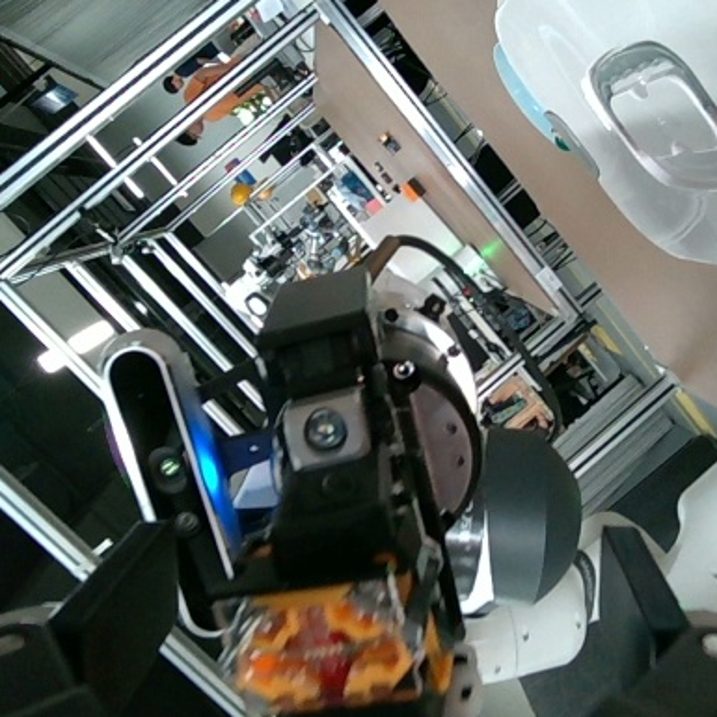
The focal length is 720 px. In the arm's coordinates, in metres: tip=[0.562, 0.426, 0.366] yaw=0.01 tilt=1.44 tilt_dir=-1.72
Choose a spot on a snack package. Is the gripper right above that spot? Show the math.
Snack package: pixel (339, 650)
Where the gripper would land: right of the image
Offset right in the image ≈ 0.014 m, after correcting for the viewing angle (in raw pixels, the point is left of the landing spot)
Offset up in the image ≈ -0.015 m
Image right, in the arm's axes = (cos(yaw), sin(yaw)) = (cos(0.01), sin(0.01)) = (1.000, 0.010)
Image up, in the arm's axes = (-sin(yaw), cos(yaw)) = (-0.010, 1.000)
Move = offset right × image right + offset up × image up = 0.014 × (1.000, 0.010) + (-0.015) × (-0.010, 1.000) = (0.014, -0.015) m
Goal = tip + move = (0.562, 0.426) + (0.014, -0.015) = (0.576, 0.411) m
Distance to move = √(0.014² + (-0.015)²) = 0.021 m
Lined up (within 0.02 m)? 0.021 ≥ 0.02, so no
